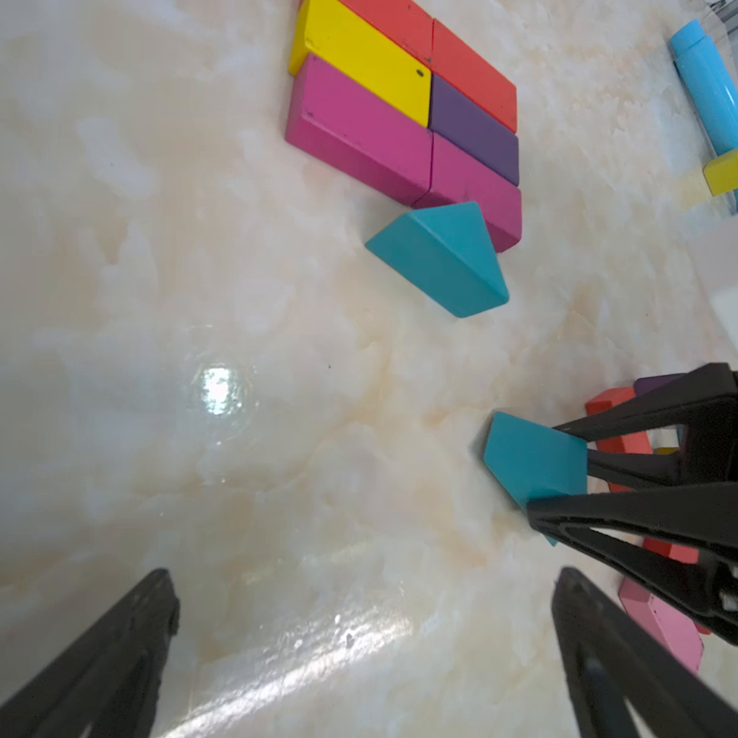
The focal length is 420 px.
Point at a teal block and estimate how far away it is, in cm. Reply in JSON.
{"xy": [524, 457], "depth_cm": 17.3}
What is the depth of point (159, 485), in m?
0.115
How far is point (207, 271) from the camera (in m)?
0.132
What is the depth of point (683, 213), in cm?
37.5
